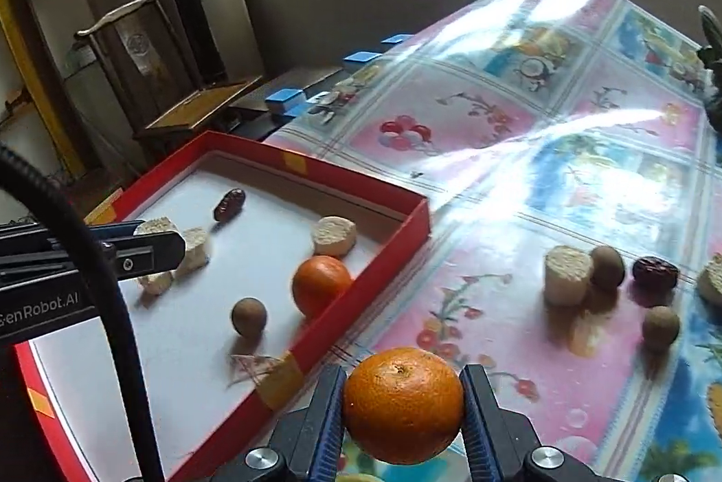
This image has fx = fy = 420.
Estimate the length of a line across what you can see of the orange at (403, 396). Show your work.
Real size ≈ 3.2 cm
Opposite edges: (403, 346), (403, 465)
Size in pixels = 465 - 346 = 119 px
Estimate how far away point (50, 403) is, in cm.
20.5
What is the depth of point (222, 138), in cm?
36.6
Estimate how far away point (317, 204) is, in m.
0.308
